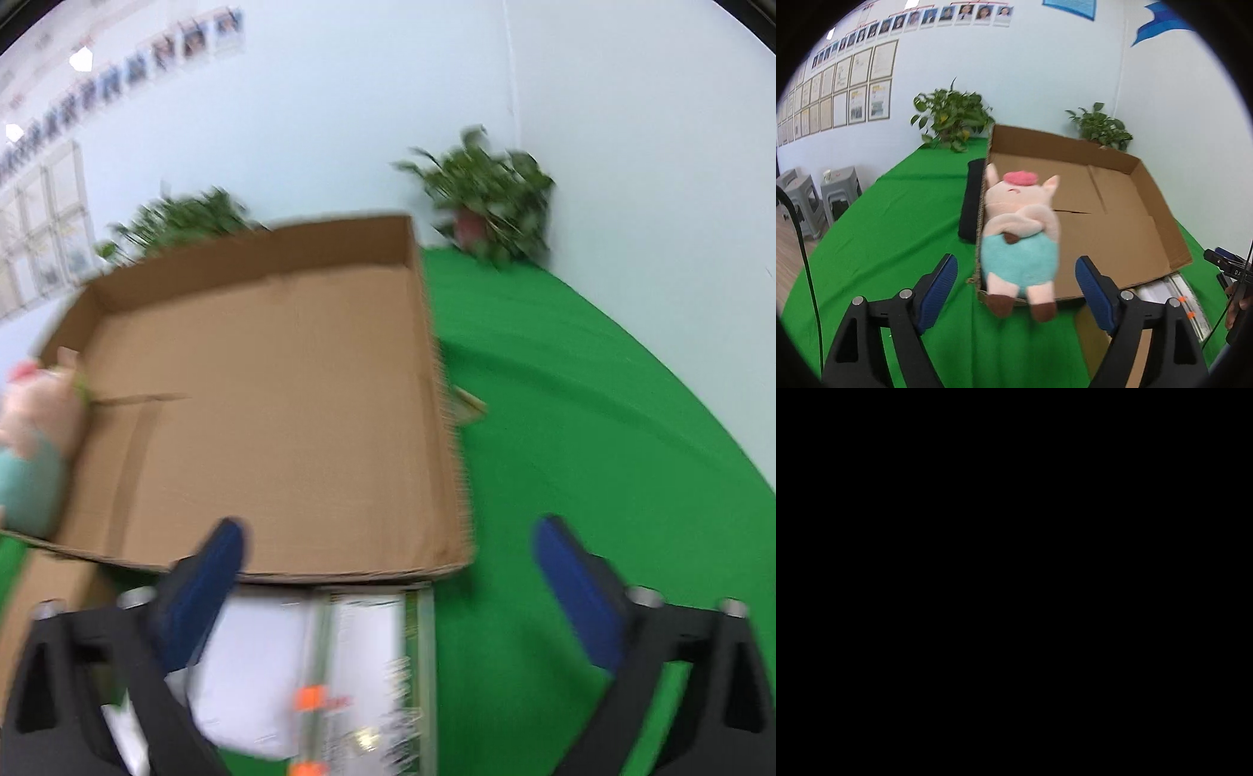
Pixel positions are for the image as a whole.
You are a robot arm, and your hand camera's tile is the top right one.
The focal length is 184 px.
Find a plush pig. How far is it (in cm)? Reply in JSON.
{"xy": [1019, 235], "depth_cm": 18.8}
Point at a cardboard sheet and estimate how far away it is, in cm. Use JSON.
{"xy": [1095, 337], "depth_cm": 16.4}
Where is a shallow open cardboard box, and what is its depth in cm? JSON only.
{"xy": [1118, 227], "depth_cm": 35.7}
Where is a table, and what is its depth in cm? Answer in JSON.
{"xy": [895, 227], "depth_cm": 32.1}
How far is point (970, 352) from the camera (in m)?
0.164
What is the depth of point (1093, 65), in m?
0.899
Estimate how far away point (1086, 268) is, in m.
0.098
